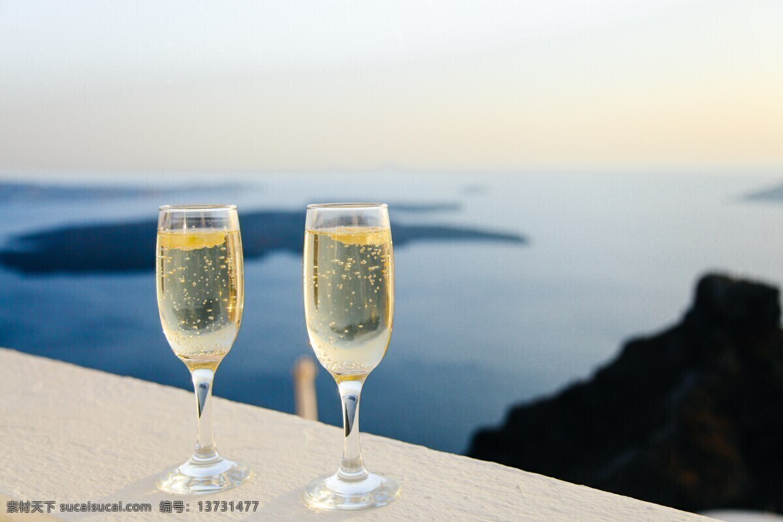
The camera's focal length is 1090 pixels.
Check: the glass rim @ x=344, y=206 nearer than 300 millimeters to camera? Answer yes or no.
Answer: no
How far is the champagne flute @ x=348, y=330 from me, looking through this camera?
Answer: 682 millimeters
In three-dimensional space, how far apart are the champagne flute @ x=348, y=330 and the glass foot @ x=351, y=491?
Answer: 101 millimeters
